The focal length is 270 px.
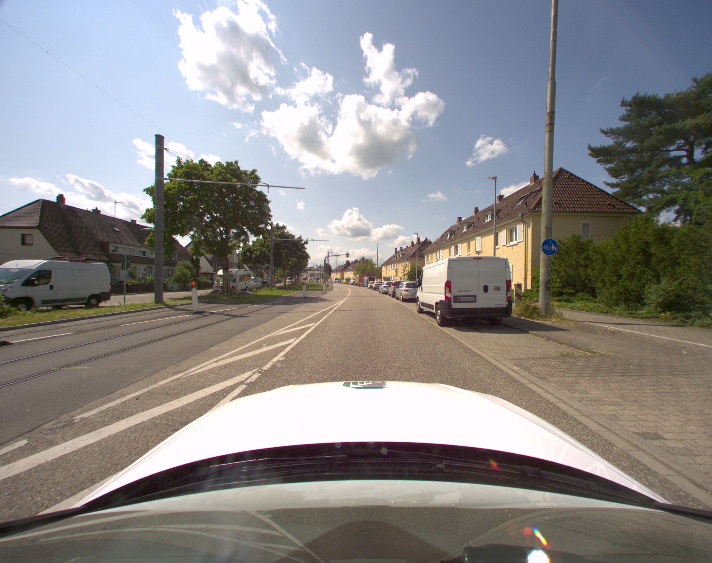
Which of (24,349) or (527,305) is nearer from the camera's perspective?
(24,349)

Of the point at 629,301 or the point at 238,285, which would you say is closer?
the point at 629,301

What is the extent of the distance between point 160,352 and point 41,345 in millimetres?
3360

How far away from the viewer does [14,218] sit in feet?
84.1

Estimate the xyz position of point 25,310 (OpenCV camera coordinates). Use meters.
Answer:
(-12.86, 1.17, 10.21)

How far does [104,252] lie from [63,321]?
28.0m

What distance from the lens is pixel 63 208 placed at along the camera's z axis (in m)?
29.2

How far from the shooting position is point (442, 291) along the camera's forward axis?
8.37m

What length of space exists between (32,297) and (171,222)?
1213 cm

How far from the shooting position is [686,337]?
246 inches

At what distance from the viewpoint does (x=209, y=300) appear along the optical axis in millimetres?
19612

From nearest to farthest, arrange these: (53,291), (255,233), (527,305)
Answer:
(527,305)
(53,291)
(255,233)

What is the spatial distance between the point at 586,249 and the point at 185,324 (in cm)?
1941

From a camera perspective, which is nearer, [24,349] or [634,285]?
[24,349]

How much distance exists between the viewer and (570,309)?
1206 cm

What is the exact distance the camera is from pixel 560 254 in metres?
15.3

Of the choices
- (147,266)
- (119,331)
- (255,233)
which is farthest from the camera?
(147,266)

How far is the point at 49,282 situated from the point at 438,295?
1731 cm

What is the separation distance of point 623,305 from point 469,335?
9.52 metres

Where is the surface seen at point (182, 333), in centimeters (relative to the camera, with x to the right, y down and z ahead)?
(-523, 156, 781)

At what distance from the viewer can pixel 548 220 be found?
18.4 m

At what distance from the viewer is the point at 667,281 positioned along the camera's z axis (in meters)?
10.4

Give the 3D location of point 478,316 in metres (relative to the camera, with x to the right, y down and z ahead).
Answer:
(3.98, 1.22, 8.97)
